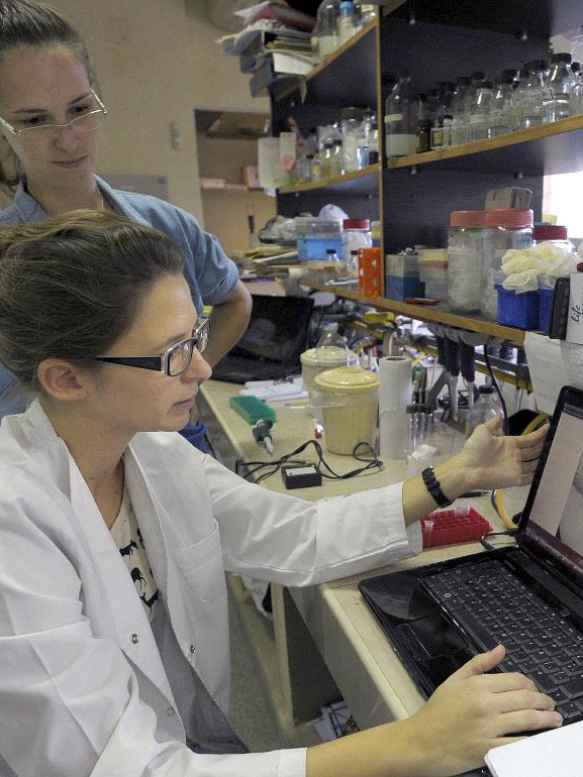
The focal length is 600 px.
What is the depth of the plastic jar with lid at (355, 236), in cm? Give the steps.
Endpoints: (347, 218), (347, 259)
Physical size ≈ 13.9 cm
Size in the image = 259 - 218 = 41 px
Depth = focal length × physical size / size in the image = 600 × 13.9 / 41 = 203.4 cm
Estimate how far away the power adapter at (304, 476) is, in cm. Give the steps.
Endpoints: (281, 478), (322, 474)
Physical size ≈ 9.5 cm
Size in the image = √((322 - 281)² + (478 - 474)²) = 41 px
Depth = focal length × physical size / size in the image = 600 × 9.5 / 41 = 139.0 cm
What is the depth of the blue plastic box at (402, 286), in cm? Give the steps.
Endpoints: (385, 287), (423, 287)
Physical size ≈ 9.6 cm
Size in the image = 423 - 385 = 38 px
Depth = focal length × physical size / size in the image = 600 × 9.6 / 38 = 151.6 cm
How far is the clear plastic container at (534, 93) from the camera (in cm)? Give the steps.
Endpoints: (533, 60), (531, 127)
Physical size ≈ 12.4 cm
Size in the image = √((533 - 531)² + (127 - 60)²) = 67 px
Depth = focal length × physical size / size in the image = 600 × 12.4 / 67 = 111.0 cm
